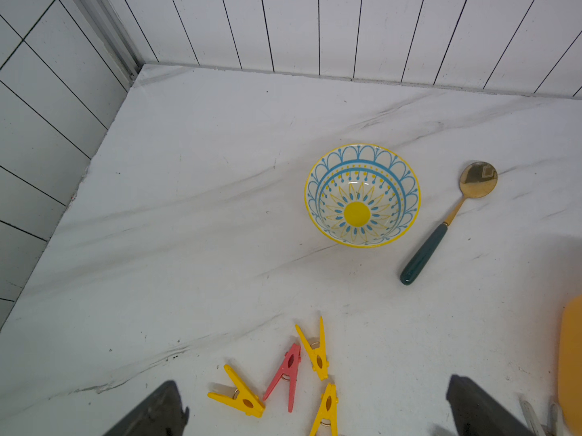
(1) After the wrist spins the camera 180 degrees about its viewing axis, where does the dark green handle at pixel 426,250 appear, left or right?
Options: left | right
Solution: left
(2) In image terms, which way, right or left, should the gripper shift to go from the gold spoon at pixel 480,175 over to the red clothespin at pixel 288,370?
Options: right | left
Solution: left
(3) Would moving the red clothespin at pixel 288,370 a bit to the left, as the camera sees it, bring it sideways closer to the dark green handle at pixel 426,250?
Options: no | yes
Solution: no
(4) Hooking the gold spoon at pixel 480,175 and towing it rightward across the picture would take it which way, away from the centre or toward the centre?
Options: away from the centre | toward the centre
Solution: away from the centre
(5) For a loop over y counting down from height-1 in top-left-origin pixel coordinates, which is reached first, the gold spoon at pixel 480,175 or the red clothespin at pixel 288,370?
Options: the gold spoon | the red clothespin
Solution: the red clothespin
